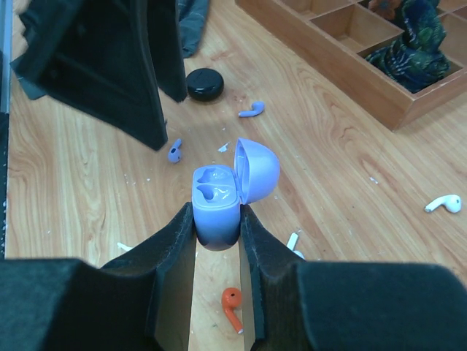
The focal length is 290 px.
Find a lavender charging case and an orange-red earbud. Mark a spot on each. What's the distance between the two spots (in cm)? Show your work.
Lavender charging case: pixel (221, 188), depth: about 12.6 cm
Orange-red earbud: pixel (230, 299), depth: about 21.8 cm
Difference across the image: about 9.1 cm
Depth difference = 21.8 - 12.6 = 9.2 cm
Straight-line distance = sqrt(difference across the image^2 + depth difference^2) = sqrt(9.1^2 + 9.2^2) = 12.9 cm
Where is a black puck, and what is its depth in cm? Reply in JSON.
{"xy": [205, 82], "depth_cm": 34.8}
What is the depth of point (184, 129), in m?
0.33
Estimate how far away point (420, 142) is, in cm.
31.4
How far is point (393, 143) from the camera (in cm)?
31.4
